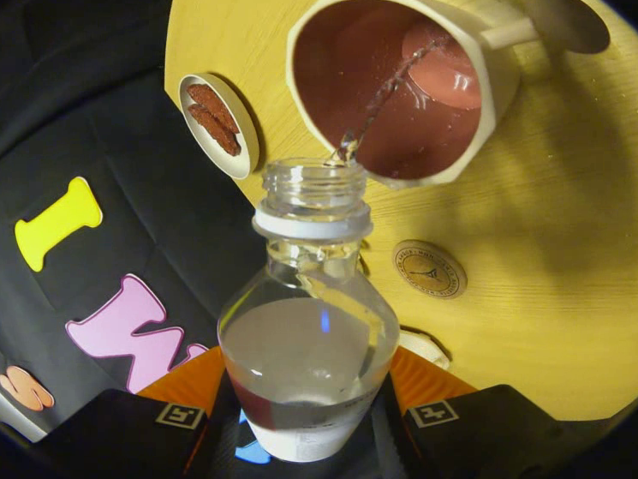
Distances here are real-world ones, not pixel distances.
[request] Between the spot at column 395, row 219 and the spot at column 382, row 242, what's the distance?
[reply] ~5.6 cm
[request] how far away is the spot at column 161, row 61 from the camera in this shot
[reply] ~60.2 cm
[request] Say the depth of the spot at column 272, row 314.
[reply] ~8.2 cm
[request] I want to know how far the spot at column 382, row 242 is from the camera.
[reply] ~33.8 cm
